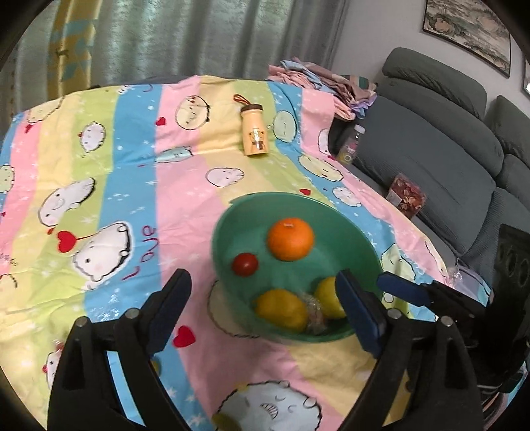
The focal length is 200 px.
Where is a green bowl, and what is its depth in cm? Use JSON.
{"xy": [341, 247], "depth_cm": 29.2}
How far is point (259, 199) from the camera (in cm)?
27.1
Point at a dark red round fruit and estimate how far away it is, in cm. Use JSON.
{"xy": [245, 262], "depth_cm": 25.0}
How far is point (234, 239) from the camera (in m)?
0.260
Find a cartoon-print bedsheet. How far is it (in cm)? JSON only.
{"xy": [118, 183], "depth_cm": 35.5}
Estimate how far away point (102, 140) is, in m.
0.360
